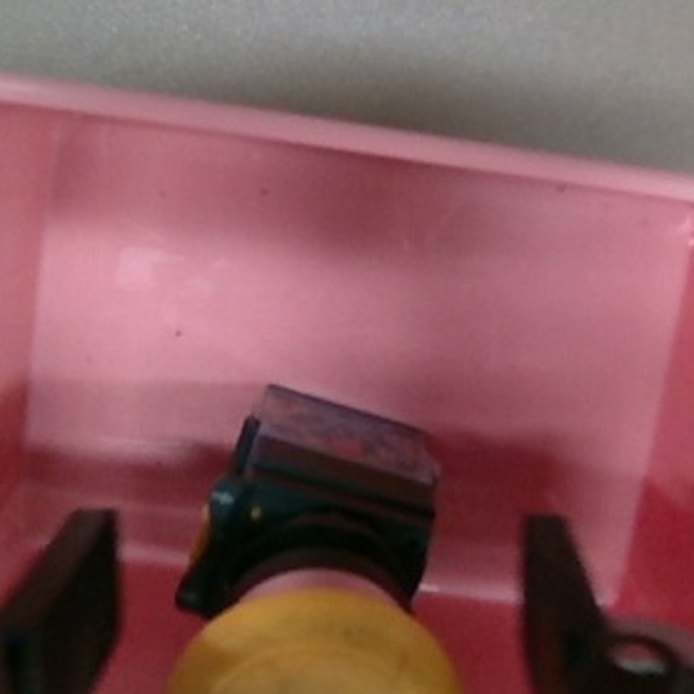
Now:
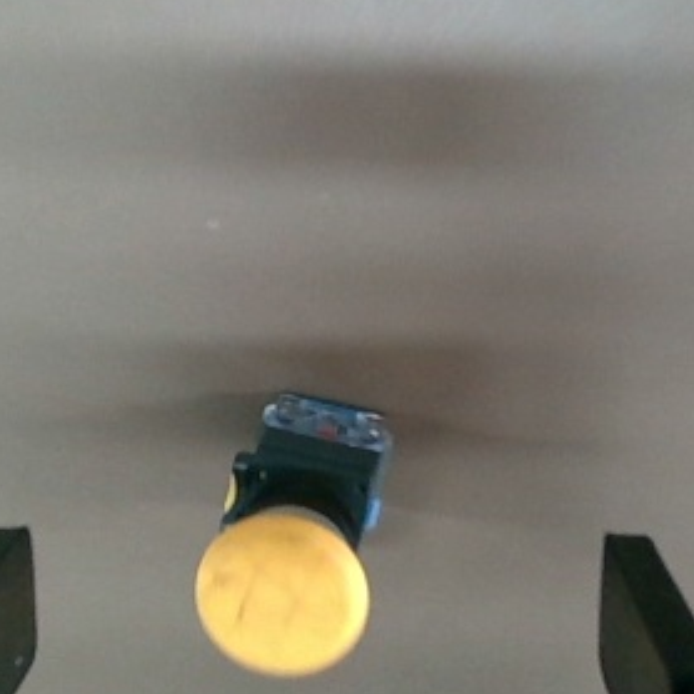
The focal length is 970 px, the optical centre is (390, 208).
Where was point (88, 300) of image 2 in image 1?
out of view
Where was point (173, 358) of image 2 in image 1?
out of view
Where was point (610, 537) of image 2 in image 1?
on the gripper
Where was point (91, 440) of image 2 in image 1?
out of view
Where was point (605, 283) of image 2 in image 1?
out of view
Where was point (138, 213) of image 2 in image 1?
out of view
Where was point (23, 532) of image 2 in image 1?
on the gripper
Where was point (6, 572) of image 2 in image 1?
on the gripper
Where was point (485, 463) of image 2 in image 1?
out of view
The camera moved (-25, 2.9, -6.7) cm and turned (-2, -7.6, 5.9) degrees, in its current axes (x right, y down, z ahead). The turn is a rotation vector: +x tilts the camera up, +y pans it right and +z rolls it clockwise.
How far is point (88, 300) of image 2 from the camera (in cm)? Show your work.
In image 1: out of view, so can't triangulate
Depth by eye: about 28.5 cm
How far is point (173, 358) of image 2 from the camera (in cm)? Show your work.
In image 1: out of view, so can't triangulate
Depth by eye: about 28.7 cm
